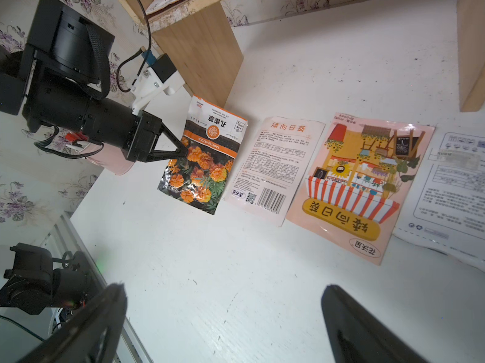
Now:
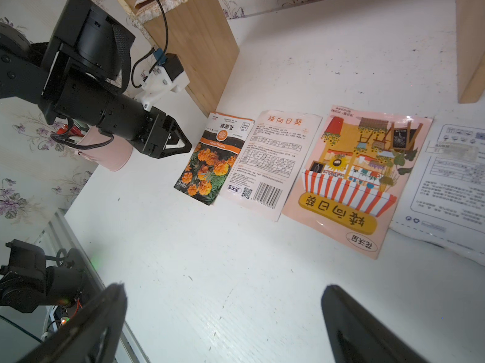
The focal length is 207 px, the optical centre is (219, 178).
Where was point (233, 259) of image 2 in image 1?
[237, 263]
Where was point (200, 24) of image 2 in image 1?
[205, 33]
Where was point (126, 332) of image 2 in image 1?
[130, 334]
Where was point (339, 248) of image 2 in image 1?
[343, 254]
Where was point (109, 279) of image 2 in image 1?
[112, 281]
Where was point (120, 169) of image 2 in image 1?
[126, 173]
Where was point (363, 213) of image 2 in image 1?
[366, 219]
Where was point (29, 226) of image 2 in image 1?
[36, 229]
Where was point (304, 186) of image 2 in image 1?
[307, 192]
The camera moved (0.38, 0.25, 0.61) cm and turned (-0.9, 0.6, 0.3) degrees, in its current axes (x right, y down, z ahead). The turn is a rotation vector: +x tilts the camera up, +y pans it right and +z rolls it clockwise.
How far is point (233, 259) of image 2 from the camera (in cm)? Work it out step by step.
In image 1: (237, 263)
Lens distortion: small, but non-square pixels can throw off triangulation
Estimated depth: about 29.6 cm
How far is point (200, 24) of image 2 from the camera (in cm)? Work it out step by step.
In image 1: (205, 33)
Lens distortion: small, but non-square pixels can throw off triangulation
Estimated depth: about 39.4 cm
